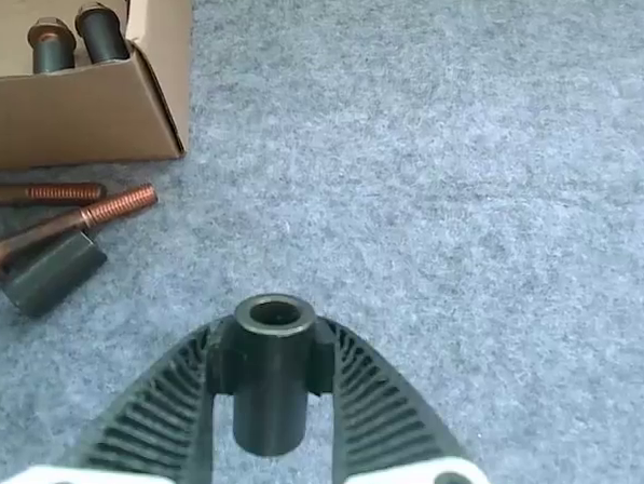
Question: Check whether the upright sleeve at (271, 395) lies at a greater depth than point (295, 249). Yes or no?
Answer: no

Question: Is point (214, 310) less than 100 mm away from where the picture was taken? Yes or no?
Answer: no

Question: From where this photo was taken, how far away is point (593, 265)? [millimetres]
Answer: It's 193 mm away.

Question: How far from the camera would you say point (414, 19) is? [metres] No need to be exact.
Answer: Around 0.24 m.

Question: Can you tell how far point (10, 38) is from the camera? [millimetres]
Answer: About 242 mm from the camera.

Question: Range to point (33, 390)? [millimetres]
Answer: Estimated at 185 mm.

